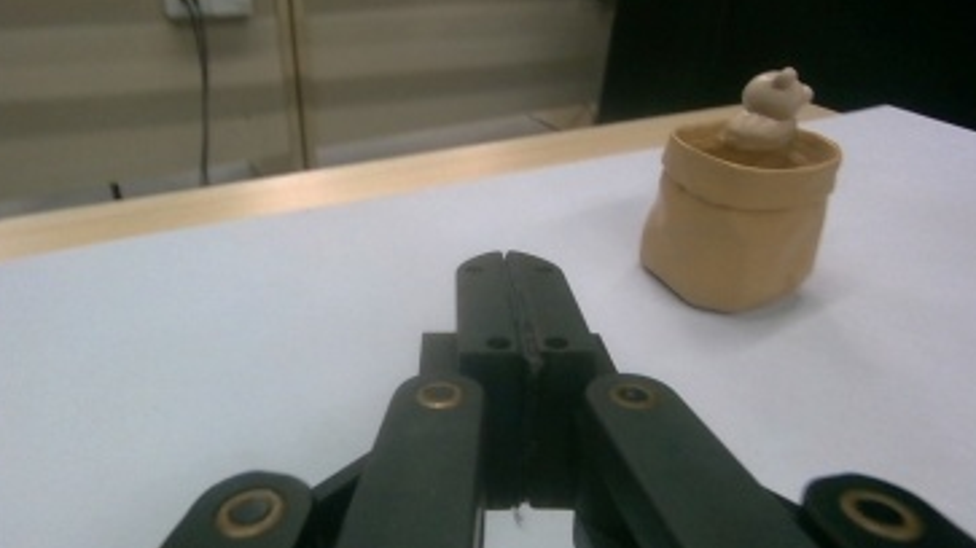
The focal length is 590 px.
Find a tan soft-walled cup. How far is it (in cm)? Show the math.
Pixel: (732, 226)
Endpoints: (659, 194), (817, 236)
Span in the image = sqrt((817 - 659)^2 + (236 - 194)^2) = 163 px
Physical span ≈ 7.6 cm
Depth = focal length * physical span / span in the image = 590 * 7.6 / 163 = 27.5 cm
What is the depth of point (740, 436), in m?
0.224
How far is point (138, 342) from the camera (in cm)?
25.2
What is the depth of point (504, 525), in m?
0.188
